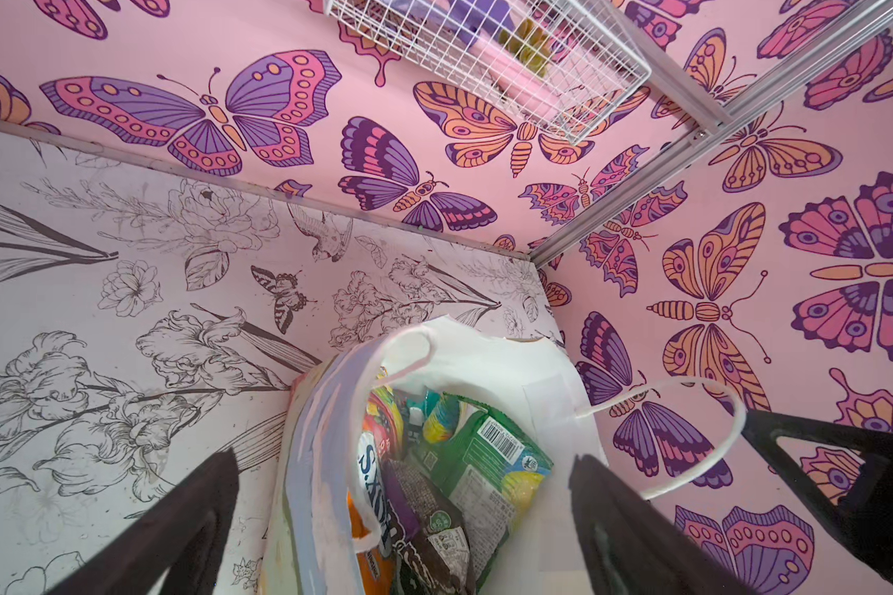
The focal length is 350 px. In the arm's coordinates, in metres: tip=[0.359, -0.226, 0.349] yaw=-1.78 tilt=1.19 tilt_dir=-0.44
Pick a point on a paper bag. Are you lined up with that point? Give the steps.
Paper bag: at (534, 370)
Spot straight below the gripper: (213, 542)
Error right in the image: about 0.185 m
Error up in the image: about 0.104 m
Image right, in the arm's axes = (cos(yaw), sin(yaw)) = (cos(-1.78), sin(-1.78)) = (-0.208, -0.978)
Image up, in the arm's axes = (-sin(yaw), cos(yaw)) = (0.978, -0.208)
Move = error right * image right + error up * image up = 0.185 * (-0.208, -0.978) + 0.104 * (0.978, -0.208) = (0.063, -0.203) m
Goal = tip + move = (0.359, -0.226) + (0.063, -0.203) = (0.422, -0.429) m
Distance to move = sqrt(0.063^2 + (-0.203)^2) = 0.213 m
Lined up (within 0.02 m)? 0.213 >= 0.02, so no
